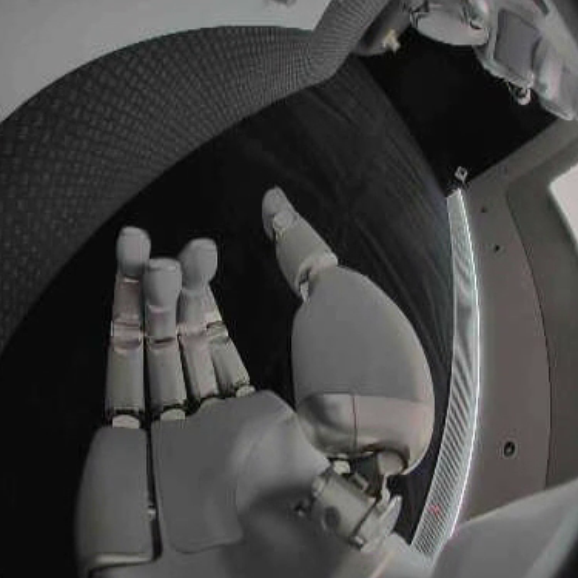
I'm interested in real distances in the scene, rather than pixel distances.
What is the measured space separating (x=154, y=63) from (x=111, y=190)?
0.105m

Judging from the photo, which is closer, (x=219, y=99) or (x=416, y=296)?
(x=219, y=99)

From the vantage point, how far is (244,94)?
0.804 feet

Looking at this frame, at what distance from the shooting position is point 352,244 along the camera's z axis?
34.39 inches

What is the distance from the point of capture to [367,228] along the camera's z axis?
966mm

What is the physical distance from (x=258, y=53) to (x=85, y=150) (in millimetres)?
219

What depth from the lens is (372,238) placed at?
0.969m

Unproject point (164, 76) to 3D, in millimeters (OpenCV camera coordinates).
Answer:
(-96, -139, 113)

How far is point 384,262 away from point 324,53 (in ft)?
2.631

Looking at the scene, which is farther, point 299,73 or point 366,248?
point 366,248

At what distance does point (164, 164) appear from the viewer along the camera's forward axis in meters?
0.199

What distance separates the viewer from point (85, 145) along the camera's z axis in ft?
0.286

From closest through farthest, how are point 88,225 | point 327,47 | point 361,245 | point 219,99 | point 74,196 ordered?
1. point 74,196
2. point 88,225
3. point 219,99
4. point 327,47
5. point 361,245

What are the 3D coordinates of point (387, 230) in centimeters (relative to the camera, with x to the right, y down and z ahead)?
(54.9, -24.9, 107.4)

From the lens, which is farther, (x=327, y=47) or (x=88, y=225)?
(x=327, y=47)

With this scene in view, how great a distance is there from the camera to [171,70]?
0.114 metres

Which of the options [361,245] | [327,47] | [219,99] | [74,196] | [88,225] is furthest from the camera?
[361,245]

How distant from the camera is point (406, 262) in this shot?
3.680 ft

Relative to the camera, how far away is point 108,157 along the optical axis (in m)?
0.116

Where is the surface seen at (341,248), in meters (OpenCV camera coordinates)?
(0.214, -0.128, 0.830)

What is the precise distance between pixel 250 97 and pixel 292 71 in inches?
4.78

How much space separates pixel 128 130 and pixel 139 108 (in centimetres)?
1.8

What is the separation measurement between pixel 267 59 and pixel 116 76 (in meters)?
0.219
